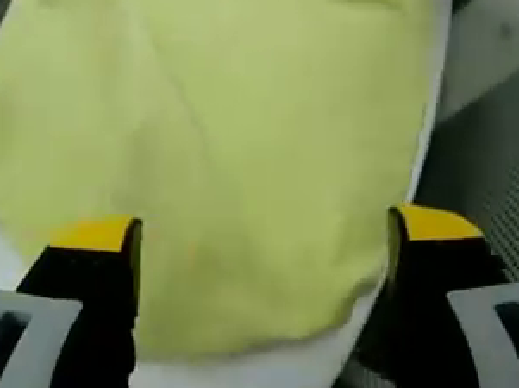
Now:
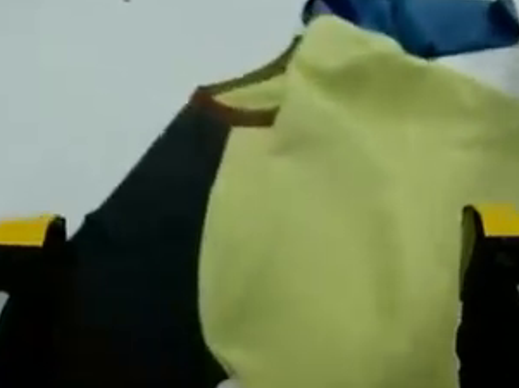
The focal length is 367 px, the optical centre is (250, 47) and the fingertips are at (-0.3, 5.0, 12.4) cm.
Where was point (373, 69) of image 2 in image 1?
out of view
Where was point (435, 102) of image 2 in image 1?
out of view
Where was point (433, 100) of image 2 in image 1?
out of view
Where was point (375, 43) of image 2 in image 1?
out of view
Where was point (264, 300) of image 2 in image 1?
[12, 125]
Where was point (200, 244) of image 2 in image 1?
out of view
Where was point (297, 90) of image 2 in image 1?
out of view
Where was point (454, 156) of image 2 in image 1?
out of view
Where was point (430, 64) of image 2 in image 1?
out of view
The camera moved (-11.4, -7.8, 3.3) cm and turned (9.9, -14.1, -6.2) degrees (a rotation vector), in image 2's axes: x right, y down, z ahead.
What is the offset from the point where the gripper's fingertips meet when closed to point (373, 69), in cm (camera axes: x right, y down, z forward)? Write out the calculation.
Match in image 1: out of view, so can't triangulate
Depth by eye ≈ 29.1 cm
Right of the camera ≈ 10.1 cm
Down from the camera ≈ 1.9 cm
Offset = (right, down, depth) − fingertips = (10.1, 1.9, 29.1) − (-0.3, 5.0, 12.4) = (10.4, -3.1, 16.7) cm
Would the fingertips close on that exact spot? no
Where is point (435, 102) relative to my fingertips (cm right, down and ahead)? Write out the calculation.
Match in image 1: out of view, so can't triangulate
Depth by eye ≈ 28.5 cm
Right of the camera ≈ 15.9 cm
Down from the camera ≈ 4.8 cm
Offset = (right, down, depth) − fingertips = (15.9, 4.8, 28.5) − (-0.3, 5.0, 12.4) = (16.2, -0.2, 16.1) cm
Would the fingertips close on that exact spot? no
